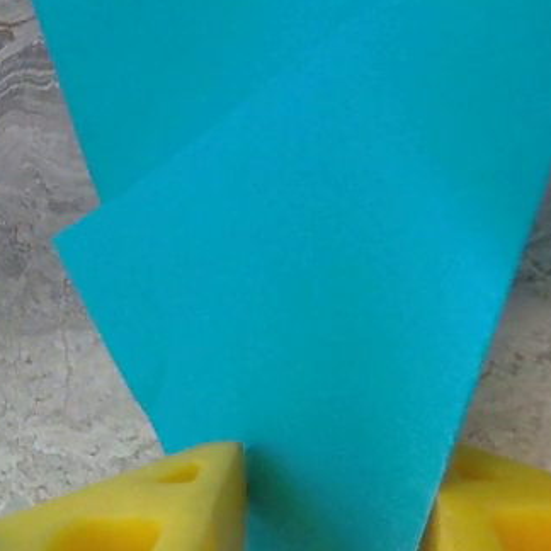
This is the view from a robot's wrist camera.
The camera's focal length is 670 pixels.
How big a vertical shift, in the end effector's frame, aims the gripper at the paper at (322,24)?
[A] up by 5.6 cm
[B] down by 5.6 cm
A

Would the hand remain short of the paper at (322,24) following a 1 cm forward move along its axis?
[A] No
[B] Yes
B

